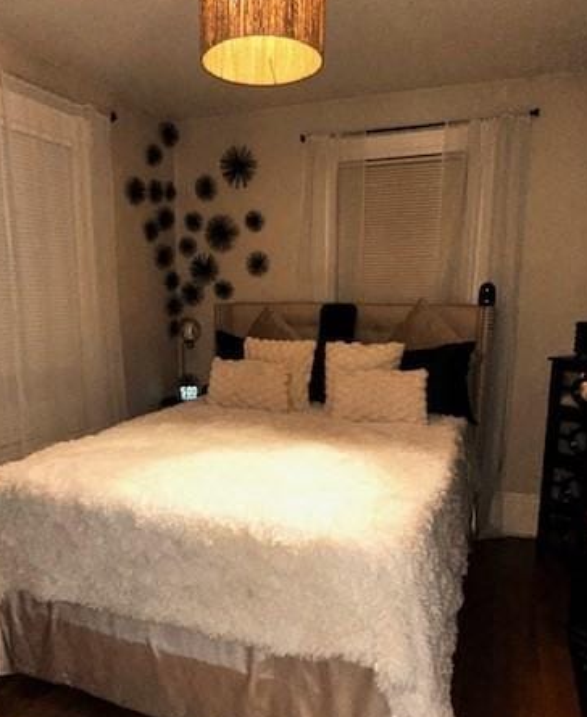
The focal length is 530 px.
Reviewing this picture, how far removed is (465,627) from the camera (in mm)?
2364

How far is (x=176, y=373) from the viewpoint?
396cm

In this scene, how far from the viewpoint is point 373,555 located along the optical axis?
1372mm

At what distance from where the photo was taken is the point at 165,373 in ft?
12.5

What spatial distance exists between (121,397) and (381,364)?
1.56 meters

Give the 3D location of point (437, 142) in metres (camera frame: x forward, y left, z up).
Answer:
(3.15, -0.85, 1.28)

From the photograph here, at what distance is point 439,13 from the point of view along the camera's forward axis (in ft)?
7.50

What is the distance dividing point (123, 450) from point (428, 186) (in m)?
2.32

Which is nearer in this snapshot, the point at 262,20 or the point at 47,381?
the point at 262,20

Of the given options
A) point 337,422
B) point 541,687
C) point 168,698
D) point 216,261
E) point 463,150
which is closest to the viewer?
point 168,698

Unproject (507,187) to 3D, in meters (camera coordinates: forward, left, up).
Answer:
(3.03, -1.20, 0.97)

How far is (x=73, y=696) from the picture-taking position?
6.22 feet

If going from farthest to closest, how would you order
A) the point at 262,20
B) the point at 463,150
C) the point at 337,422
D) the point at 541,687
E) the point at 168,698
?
1. the point at 463,150
2. the point at 337,422
3. the point at 541,687
4. the point at 168,698
5. the point at 262,20

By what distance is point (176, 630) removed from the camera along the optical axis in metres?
1.63

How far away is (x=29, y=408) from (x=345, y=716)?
200 cm

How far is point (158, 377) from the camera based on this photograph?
3748mm

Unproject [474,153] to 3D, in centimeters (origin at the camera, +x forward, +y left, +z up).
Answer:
(306, -104, 118)

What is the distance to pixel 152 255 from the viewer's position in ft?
11.8

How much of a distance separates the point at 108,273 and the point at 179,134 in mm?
1276

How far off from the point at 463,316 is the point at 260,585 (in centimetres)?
209

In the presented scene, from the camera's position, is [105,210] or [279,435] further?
[105,210]

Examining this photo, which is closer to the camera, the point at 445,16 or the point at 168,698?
the point at 168,698

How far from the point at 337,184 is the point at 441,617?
262cm
